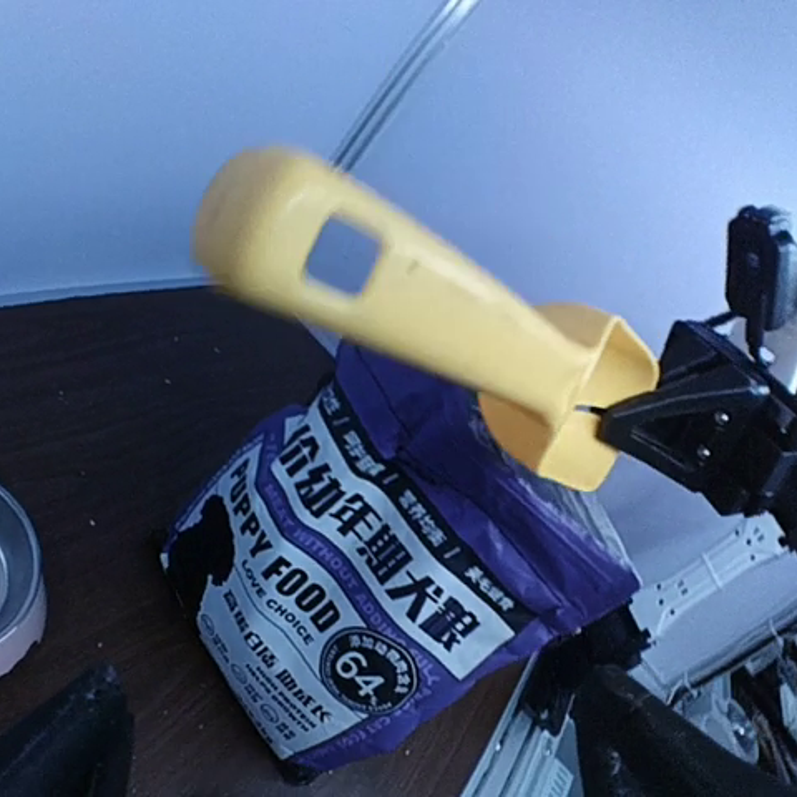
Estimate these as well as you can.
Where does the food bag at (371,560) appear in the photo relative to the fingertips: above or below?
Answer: above
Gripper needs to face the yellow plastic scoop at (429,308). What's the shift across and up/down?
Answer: 0.5 inches to the right, then 2.6 inches up
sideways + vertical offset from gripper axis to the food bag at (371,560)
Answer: 0.3 inches to the right, then 4.5 inches down
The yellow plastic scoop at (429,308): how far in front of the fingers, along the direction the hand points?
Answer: about 1.0 inches
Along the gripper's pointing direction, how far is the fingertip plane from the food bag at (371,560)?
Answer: about 7.3 inches
